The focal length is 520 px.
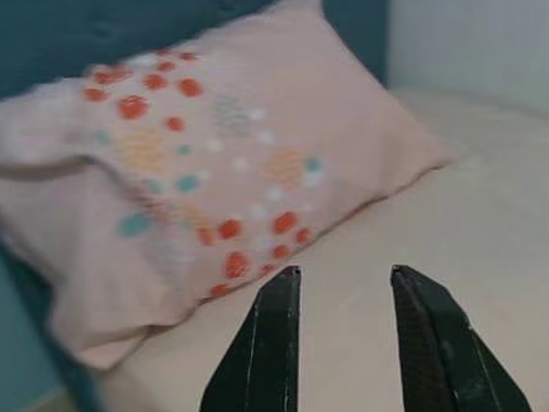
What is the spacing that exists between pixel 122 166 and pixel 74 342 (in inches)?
8.11

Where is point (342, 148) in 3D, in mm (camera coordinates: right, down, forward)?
(101, -83, 750)

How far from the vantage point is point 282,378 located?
7.4 centimetres

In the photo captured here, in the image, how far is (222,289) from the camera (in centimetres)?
64.5

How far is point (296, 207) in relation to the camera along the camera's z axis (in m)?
0.694

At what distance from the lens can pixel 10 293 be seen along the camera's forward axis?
2.787ft

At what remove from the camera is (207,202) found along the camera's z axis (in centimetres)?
63.4

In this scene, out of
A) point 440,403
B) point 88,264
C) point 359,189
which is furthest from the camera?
point 359,189

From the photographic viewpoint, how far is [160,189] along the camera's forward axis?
60.5cm

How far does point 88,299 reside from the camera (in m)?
0.573

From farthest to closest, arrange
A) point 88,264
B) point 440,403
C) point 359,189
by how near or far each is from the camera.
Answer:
point 359,189 → point 88,264 → point 440,403

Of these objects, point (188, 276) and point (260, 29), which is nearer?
point (188, 276)

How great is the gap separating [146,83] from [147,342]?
12.52 inches

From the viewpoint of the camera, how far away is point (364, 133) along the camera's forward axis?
780mm

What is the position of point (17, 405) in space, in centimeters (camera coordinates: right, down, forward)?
(-46.0, 35.7, 92.6)

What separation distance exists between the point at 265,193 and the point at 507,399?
608mm

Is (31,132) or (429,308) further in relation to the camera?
(31,132)

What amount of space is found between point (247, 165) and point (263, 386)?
1.976 ft

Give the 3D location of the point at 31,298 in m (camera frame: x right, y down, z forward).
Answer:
(-0.371, 0.142, 0.796)

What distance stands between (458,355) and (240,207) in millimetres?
585

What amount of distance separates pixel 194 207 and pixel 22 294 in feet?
1.252

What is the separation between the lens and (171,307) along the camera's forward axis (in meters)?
0.605

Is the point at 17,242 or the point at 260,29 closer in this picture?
the point at 17,242
